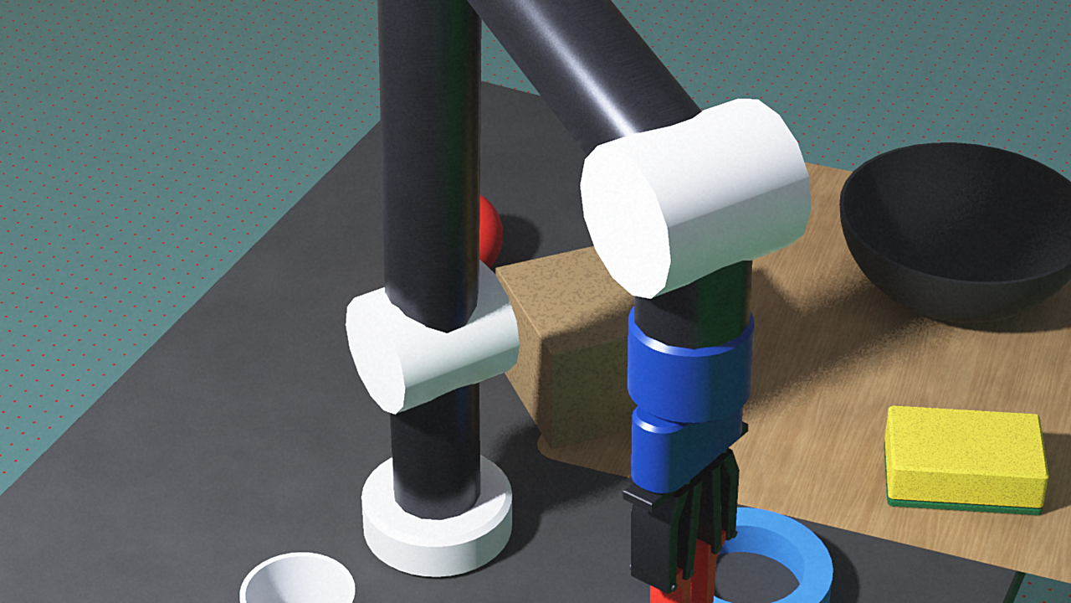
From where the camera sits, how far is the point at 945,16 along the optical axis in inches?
151.26

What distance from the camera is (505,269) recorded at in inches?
63.44

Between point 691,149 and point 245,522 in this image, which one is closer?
point 691,149

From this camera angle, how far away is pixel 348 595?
134.8 centimetres

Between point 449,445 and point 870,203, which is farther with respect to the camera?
point 870,203

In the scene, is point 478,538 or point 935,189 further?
point 935,189

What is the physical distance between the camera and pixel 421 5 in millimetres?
1230

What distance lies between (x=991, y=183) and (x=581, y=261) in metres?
0.377

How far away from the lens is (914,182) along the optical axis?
5.851ft

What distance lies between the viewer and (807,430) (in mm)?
1600

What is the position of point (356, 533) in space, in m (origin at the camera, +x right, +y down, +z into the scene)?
(-0.123, 0.159, 1.510)

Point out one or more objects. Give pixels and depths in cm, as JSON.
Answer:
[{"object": "sponge", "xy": [965, 461], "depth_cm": 151.8}]

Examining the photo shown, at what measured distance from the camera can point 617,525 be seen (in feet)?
4.979

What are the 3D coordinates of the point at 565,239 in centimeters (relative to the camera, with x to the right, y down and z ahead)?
(2.4, -5.0, 179.3)

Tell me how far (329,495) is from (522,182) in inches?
16.49

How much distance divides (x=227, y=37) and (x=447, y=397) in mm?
2463

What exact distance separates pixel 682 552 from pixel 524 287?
44.3 centimetres

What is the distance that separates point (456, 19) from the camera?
124.2 cm
